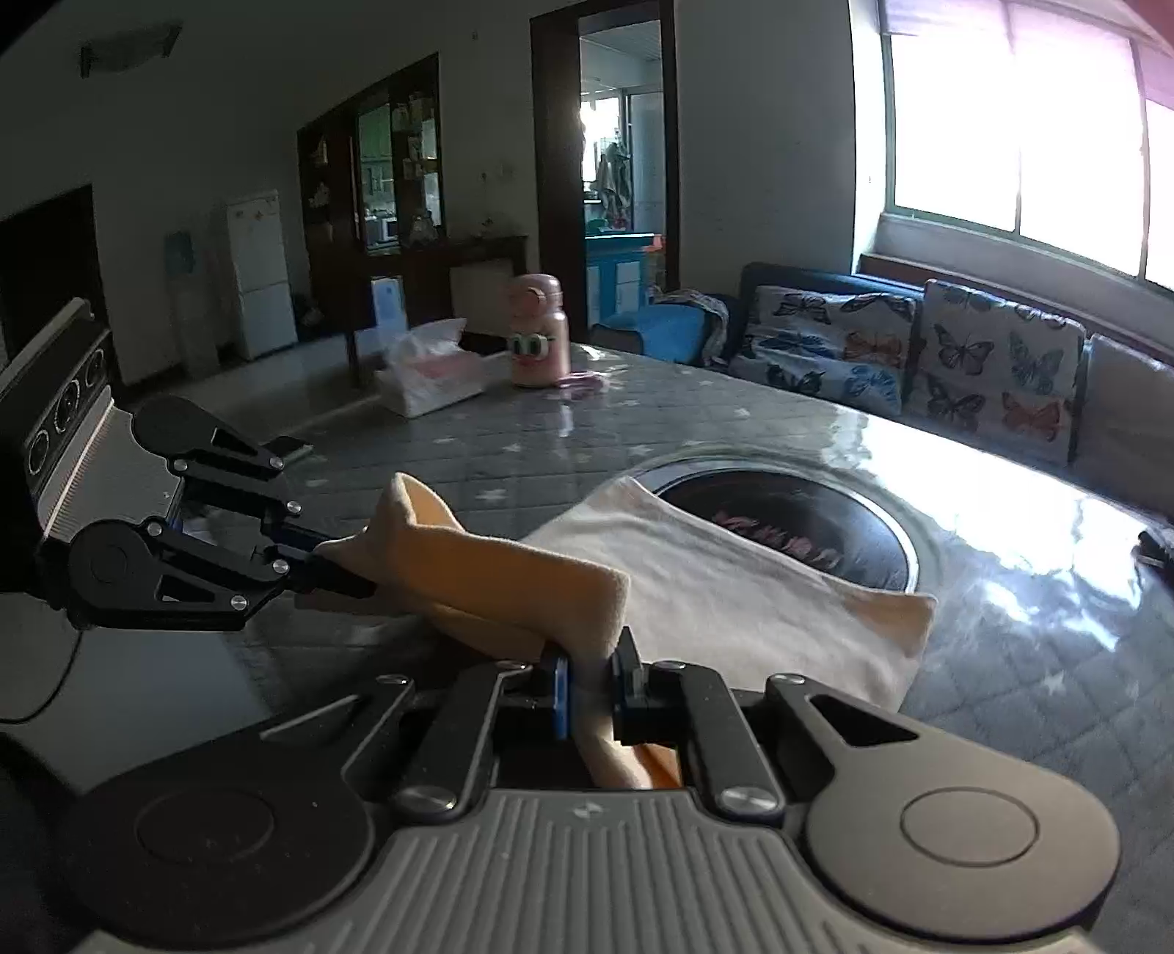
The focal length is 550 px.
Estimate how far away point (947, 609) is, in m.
0.334
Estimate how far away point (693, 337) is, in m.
1.810
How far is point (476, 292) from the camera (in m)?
3.109
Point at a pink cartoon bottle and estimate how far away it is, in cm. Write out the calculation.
Position in the image: (540, 343)
Edges: (511, 331), (567, 329)
Size in pixels = √((567 − 511)² + (331 − 329)²) = 56 px
True size ≈ 7.7 cm
Depth = focal length × true size ÷ size in pixels = 550 × 7.7 ÷ 56 = 75.6 cm
